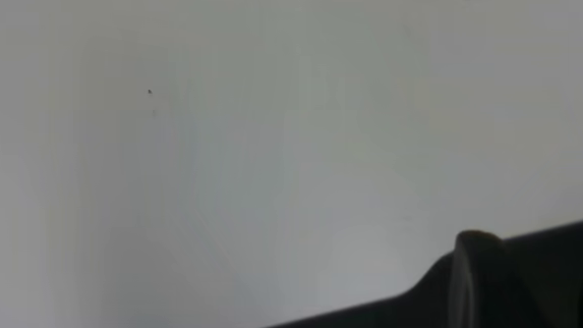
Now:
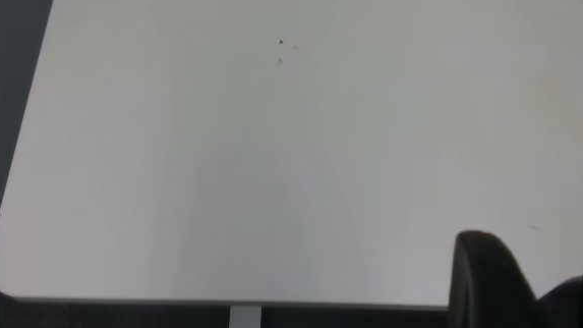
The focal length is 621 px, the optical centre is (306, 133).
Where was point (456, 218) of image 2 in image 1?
[341, 222]
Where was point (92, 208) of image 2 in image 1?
[6, 301]
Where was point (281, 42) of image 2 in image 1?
[150, 91]
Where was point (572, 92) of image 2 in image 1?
[418, 79]
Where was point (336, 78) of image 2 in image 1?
[209, 115]
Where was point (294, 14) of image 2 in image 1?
[154, 58]
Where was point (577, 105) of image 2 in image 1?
[424, 91]
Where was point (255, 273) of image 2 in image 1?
[177, 320]
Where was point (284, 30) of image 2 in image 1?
[148, 76]
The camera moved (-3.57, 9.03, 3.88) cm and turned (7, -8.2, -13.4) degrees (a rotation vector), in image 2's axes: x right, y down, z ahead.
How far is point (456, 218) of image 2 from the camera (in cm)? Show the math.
Match in image 1: (341, 222)
Lens distortion: small
Without the rotation = (341, 222) rotated by (-7, 8.2, 13.4) degrees = (401, 319)
Shift in y = 319 − 218 = 101 px
Pixels from centre = 319 − 133 = 186 px
Depth = (focal length × move down − pixels from centre × move ahead) / shift = (621 × 9.03 − 186 × 3.88) / 101 = (5607.63 − 721.68) / 101 = 4885.95 / 101 = 48.4 cm
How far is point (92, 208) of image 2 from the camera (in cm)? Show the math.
Match in image 1: (6, 301)
Lens distortion: small
Without the rotation = (6, 301) rotated by (-7, 8.2, 13.4) degrees = (63, 309)
Shift in y = 309 − 208 = 101 px
Pixels from centre = 309 − 133 = 176 px
Depth = (focal length × move down − pixels from centre × move ahead) / shift = (621 × 9.03 − 176 × 3.88) / 101 = (5607.63 − 682.88) / 101 = 4924.75 / 101 = 48.8 cm
